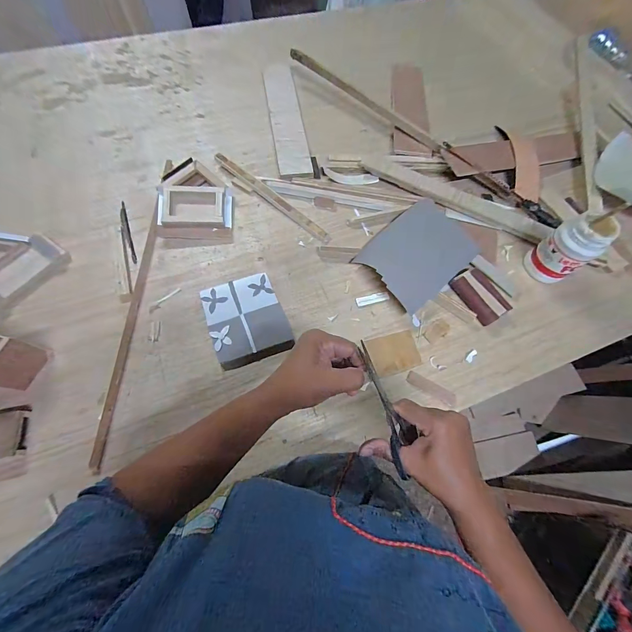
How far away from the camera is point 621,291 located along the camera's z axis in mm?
593

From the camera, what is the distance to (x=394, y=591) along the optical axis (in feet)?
0.700

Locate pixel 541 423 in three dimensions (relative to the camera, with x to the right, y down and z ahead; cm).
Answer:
(93.8, 44.8, 122.9)

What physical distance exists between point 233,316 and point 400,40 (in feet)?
3.015

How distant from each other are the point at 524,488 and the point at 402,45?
5.088ft

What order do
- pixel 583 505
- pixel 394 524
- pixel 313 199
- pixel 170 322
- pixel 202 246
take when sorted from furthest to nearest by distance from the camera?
pixel 583 505 > pixel 313 199 > pixel 202 246 > pixel 170 322 > pixel 394 524

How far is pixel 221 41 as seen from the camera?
832 mm

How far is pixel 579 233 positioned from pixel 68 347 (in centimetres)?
85.5

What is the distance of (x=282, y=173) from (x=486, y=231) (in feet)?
1.471

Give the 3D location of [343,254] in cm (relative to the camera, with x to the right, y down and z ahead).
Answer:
(5.5, -12.1, 58.3)

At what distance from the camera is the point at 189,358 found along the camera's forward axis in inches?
19.13

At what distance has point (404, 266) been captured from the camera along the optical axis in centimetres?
57.9

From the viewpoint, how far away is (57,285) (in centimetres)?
52.4

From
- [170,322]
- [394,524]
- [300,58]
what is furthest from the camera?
[300,58]

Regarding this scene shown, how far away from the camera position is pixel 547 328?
21.81 inches

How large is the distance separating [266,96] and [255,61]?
0.153 metres

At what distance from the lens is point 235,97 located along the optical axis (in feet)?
2.465

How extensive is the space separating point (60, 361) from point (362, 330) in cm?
49.9

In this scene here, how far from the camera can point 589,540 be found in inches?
38.03

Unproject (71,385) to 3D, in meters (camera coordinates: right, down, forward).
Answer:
(-0.383, 0.109, 0.463)

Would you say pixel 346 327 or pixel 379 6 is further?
pixel 379 6

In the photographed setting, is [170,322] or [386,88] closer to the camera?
[170,322]

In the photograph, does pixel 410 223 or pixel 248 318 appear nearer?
pixel 248 318
